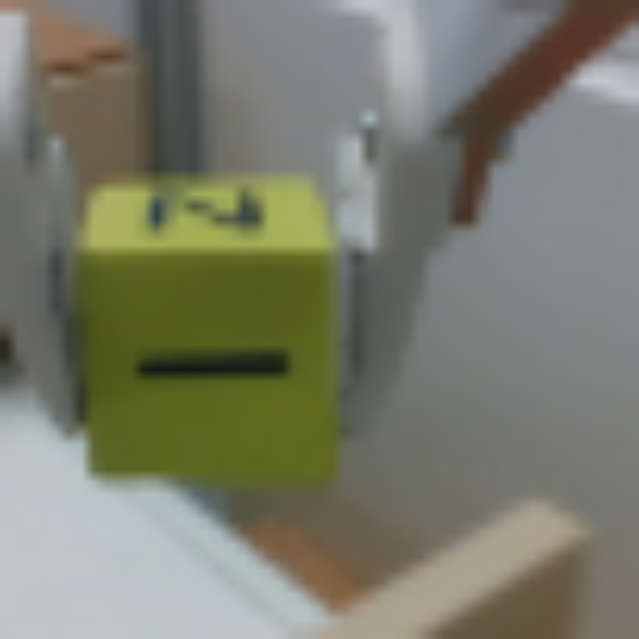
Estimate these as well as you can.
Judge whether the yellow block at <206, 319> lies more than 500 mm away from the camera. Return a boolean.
false
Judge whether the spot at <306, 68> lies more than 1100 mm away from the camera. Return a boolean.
false
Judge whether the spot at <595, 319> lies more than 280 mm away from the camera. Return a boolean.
true
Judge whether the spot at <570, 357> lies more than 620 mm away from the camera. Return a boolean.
false
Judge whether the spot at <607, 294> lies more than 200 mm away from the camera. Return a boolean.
true
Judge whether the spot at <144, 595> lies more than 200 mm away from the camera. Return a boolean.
true
